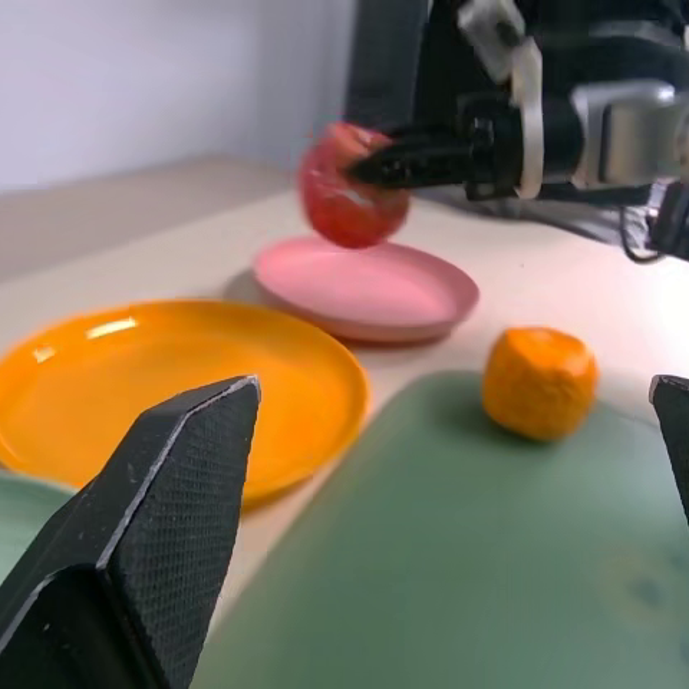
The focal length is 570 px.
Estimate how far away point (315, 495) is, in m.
0.27
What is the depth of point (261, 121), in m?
0.98
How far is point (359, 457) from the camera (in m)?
0.30
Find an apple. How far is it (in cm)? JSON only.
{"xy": [352, 216], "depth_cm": 35.9}
